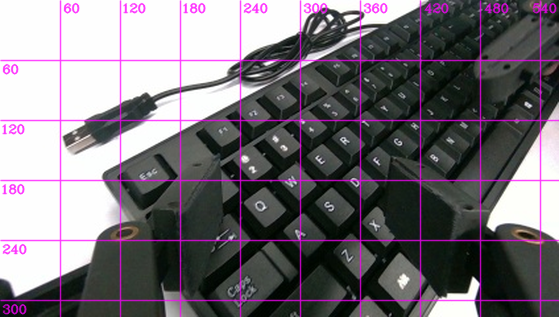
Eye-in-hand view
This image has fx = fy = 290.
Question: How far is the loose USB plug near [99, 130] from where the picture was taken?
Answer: 14.0 cm

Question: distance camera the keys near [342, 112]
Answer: 15.6 cm

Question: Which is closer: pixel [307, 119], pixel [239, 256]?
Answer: pixel [239, 256]

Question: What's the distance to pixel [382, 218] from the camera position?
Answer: 12.6 cm

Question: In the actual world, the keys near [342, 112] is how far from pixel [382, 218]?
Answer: 6.0 cm

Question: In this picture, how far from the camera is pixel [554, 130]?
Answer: 20.8 cm

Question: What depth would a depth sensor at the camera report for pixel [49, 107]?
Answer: 15.4 cm

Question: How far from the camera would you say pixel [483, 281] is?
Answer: 6.1 cm

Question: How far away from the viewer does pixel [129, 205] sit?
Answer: 11.3 cm

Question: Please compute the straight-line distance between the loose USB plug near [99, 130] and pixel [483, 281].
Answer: 16.0 cm

